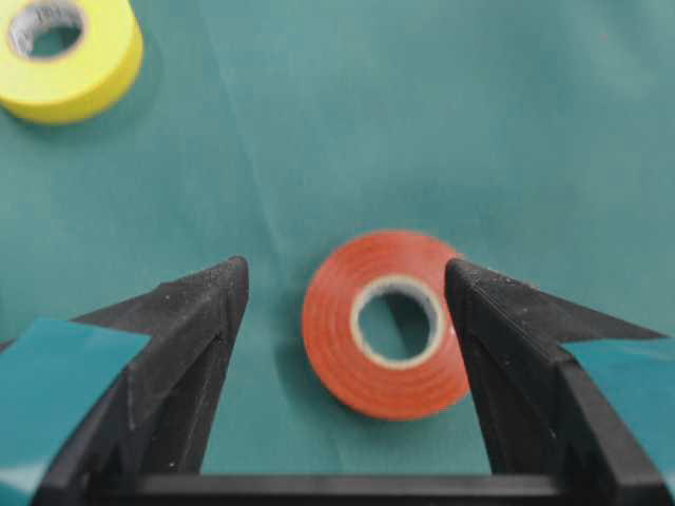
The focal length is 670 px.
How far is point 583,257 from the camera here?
270 millimetres

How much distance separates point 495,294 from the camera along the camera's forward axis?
11.9 cm

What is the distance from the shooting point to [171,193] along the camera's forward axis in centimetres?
27.1

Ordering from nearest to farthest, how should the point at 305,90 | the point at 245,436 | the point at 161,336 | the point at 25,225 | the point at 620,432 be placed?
the point at 620,432
the point at 161,336
the point at 245,436
the point at 25,225
the point at 305,90

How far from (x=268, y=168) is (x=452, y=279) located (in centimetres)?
14.9

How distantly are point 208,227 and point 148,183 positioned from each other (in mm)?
31

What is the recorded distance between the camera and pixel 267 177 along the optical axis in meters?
0.276

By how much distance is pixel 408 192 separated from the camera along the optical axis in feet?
0.906

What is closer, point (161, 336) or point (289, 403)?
point (161, 336)

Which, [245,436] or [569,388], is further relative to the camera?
[245,436]

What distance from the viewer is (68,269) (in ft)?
0.852

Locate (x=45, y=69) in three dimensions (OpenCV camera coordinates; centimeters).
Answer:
(-11.3, -7.3, 27.0)

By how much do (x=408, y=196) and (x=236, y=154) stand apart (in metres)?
0.073

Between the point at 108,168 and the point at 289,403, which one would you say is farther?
the point at 108,168

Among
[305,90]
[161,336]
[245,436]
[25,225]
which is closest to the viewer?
[161,336]

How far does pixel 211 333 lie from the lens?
12.3 centimetres

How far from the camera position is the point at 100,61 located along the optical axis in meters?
0.272

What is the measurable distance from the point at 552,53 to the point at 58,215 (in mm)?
223

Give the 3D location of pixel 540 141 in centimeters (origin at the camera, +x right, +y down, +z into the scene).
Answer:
(9.1, -4.6, 28.6)

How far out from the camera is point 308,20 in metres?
0.301

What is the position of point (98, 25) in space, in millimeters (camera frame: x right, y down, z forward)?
(-94, -92, 276)

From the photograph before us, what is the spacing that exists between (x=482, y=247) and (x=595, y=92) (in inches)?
3.61

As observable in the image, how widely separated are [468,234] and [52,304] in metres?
0.165
